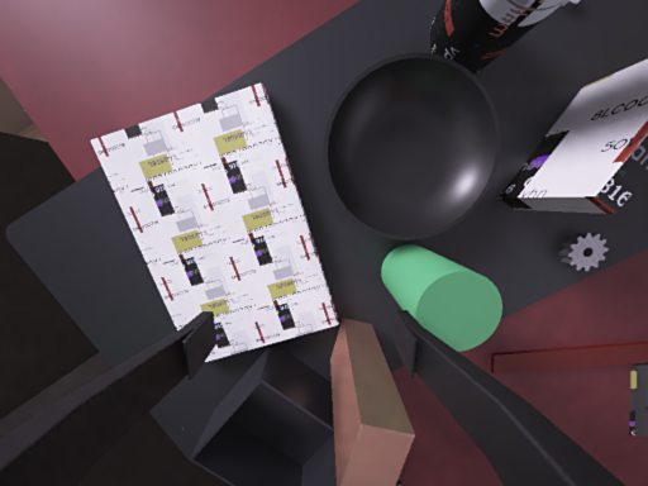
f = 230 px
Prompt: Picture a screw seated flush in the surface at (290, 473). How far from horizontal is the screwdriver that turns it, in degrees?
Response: 0

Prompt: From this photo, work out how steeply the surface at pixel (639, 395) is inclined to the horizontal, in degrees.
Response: 17

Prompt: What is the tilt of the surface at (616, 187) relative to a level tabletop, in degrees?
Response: 0

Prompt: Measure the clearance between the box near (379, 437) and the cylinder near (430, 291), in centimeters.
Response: 4

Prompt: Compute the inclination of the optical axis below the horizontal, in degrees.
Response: 80

